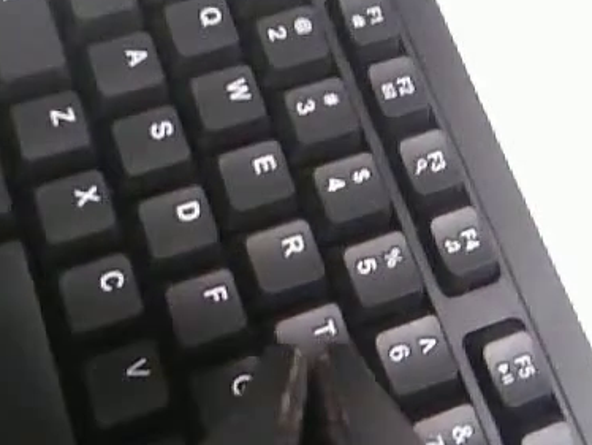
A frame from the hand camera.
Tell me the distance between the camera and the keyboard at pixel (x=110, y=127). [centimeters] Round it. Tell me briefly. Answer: Roughly 17 cm from the viewpoint.
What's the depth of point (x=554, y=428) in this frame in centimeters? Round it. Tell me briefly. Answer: About 16 cm from the camera.
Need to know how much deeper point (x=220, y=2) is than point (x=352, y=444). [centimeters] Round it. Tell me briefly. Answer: Roughly 10 cm.
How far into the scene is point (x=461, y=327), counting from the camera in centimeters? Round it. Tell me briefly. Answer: 17 cm from the camera.
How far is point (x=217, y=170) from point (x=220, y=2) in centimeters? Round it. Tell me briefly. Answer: Somewhere around 4 cm.
